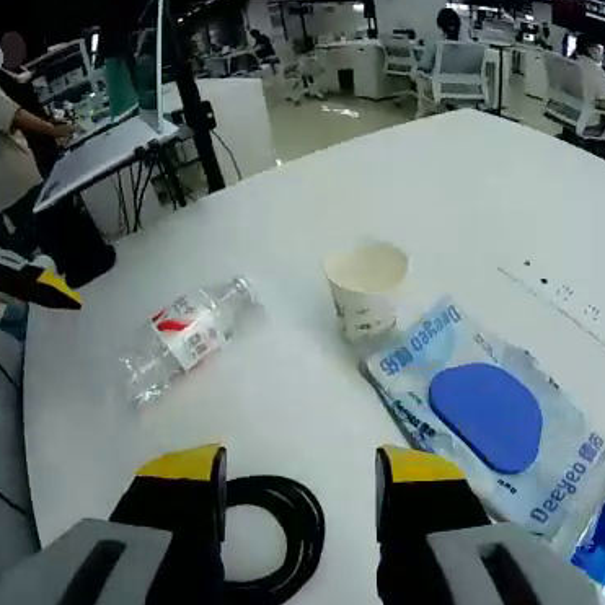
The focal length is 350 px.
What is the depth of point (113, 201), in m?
1.729
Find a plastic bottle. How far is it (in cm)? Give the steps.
Location: (201, 320)
Opposite edges: (165, 308), (203, 357)
Apparent size = sqrt((203 - 165)^2 + (357 - 308)^2) = 62 px
Real size: about 5.7 cm
Depth = focal length * real size / apparent size = 350 * 5.7 / 62 = 32.2 cm
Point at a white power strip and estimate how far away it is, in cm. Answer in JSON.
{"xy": [560, 295], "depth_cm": 29.8}
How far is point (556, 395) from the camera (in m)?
0.211
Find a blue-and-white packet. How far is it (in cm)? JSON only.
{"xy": [534, 499], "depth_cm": 16.4}
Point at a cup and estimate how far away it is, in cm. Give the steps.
Location: (364, 276)
Opposite edges: (361, 247), (384, 330)
Apparent size = sqrt((384 - 361)^2 + (330 - 247)^2) = 86 px
Real size: about 7.3 cm
Depth = focal length * real size / apparent size = 350 * 7.3 / 86 = 29.7 cm
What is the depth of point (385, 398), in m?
0.266
